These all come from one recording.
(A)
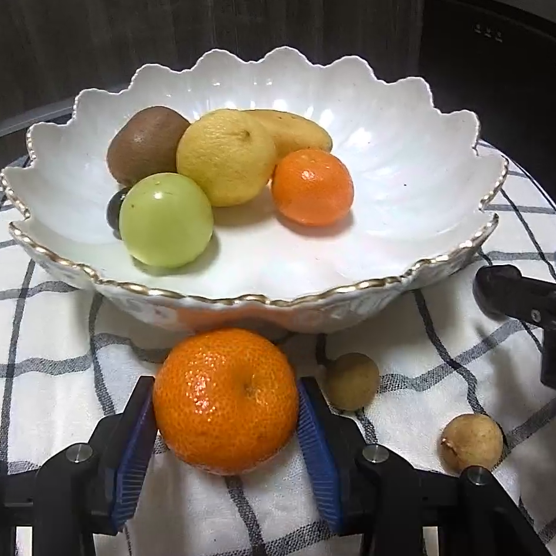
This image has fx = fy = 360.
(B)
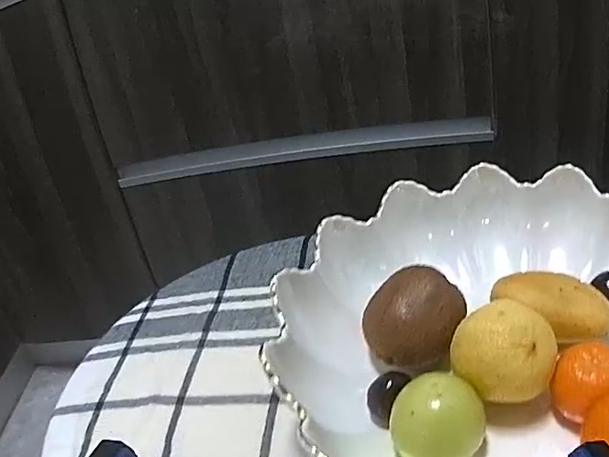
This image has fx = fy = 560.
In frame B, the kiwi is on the right.
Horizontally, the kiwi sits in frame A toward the left.
